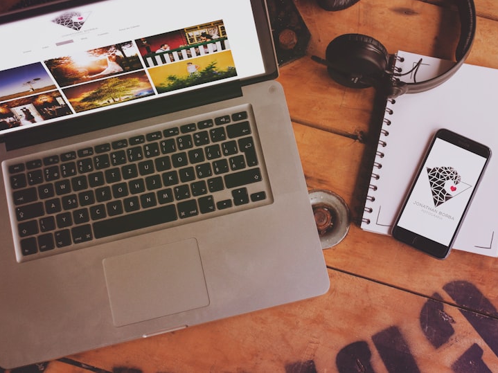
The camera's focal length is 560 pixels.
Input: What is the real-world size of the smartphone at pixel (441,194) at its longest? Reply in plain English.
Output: The true length of the smartphone at pixel (441,194), not its pixel size, is 13.1 centimetres.
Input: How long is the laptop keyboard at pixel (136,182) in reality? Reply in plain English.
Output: The estimated length of the laptop keyboard at pixel (136,182) is 26.5 centimetres.
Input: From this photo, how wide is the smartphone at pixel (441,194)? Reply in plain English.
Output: To fit around the smartphone at pixel (441,194), the fingers should spread 6.6 centimetres.
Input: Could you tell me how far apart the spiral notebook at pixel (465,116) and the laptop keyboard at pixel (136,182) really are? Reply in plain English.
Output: The spiral notebook at pixel (465,116) and the laptop keyboard at pixel (136,182) sit about 36.4 centimetres from each other.
